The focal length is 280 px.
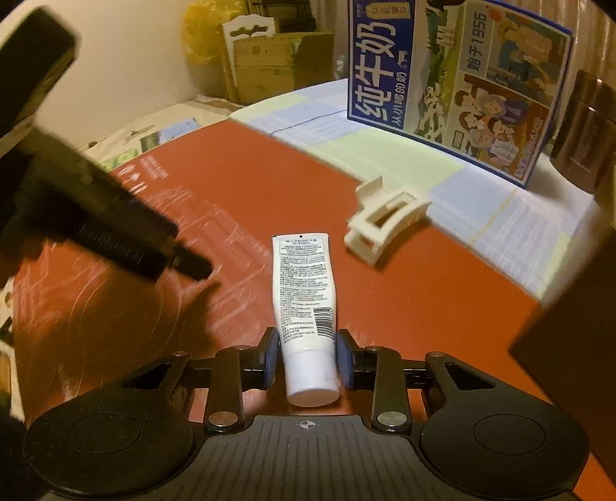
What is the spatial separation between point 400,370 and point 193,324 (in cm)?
15.0

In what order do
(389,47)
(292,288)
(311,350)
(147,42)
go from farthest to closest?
(147,42) → (389,47) → (292,288) → (311,350)

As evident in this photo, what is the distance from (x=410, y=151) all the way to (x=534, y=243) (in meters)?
0.190

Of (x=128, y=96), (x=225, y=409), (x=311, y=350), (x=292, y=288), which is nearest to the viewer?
(x=225, y=409)

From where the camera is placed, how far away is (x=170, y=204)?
0.276m

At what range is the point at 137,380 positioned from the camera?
7.0 cm

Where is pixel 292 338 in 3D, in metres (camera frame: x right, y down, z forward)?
(-0.007, 0.035, 0.138)

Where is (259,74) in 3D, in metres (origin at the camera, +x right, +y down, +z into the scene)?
(-0.207, -0.842, 1.051)

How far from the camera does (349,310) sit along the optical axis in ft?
0.630

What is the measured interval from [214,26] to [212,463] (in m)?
1.607

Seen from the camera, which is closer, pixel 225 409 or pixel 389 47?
pixel 225 409

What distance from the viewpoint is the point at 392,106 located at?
1.099 feet

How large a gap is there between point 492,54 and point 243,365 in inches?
14.39

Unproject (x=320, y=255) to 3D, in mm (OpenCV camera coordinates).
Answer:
(9, -7, 195)

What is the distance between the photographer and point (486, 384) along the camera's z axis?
0.066 metres

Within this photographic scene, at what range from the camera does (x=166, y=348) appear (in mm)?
174

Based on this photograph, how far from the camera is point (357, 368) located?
0.316 ft

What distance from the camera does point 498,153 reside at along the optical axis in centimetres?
28.1

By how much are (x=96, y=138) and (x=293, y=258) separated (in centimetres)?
168.5

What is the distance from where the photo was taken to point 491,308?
0.613 ft

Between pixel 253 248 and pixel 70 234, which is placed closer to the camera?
pixel 70 234

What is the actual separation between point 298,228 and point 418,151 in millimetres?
209

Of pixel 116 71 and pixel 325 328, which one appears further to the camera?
pixel 116 71
